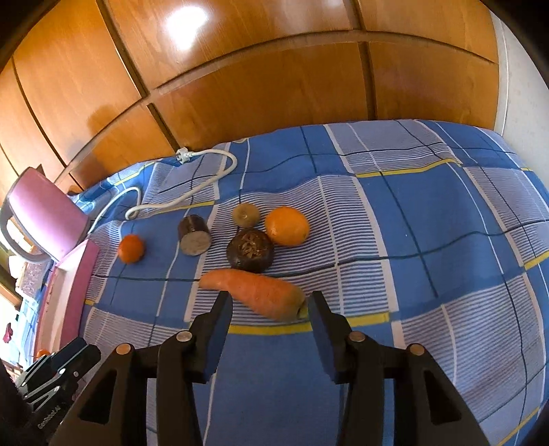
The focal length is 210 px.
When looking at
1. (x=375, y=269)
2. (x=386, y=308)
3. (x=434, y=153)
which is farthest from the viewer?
(x=434, y=153)

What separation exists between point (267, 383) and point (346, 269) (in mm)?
103

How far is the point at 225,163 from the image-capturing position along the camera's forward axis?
0.30 meters

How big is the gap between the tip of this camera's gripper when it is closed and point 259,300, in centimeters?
1.3

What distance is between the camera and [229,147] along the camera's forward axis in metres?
0.32

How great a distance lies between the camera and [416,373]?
0.05 m

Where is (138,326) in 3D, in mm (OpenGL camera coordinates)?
(-138, -91, -174)

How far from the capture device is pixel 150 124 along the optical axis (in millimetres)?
323

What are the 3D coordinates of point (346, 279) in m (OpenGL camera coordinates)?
(0.058, -0.031, -0.151)

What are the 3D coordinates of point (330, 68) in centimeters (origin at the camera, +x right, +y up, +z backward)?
(9.8, 27.3, -24.6)

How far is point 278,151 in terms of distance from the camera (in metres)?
0.28

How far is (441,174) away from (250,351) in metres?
0.26

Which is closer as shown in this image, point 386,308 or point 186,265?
point 386,308

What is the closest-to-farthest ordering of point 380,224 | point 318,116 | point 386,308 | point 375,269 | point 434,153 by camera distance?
point 386,308
point 375,269
point 380,224
point 434,153
point 318,116

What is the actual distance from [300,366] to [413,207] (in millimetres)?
172

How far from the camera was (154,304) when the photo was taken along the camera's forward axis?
187 millimetres

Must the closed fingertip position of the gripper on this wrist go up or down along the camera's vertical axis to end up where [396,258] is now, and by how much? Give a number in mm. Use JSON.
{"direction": "up", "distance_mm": 21}

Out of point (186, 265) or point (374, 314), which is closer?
point (374, 314)

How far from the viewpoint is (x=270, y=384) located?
11.8 centimetres

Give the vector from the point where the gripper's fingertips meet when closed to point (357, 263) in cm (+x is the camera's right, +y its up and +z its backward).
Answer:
(6.8, 1.6, -2.6)

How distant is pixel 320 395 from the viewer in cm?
10.4

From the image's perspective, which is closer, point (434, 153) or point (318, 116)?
point (434, 153)

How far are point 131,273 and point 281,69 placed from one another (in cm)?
37.0

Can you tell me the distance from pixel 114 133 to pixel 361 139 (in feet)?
1.59

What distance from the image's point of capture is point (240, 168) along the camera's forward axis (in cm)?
28.2

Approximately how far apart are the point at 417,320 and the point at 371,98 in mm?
354

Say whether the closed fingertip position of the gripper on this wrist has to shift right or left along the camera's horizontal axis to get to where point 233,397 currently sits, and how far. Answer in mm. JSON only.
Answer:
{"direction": "left", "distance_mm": 27}
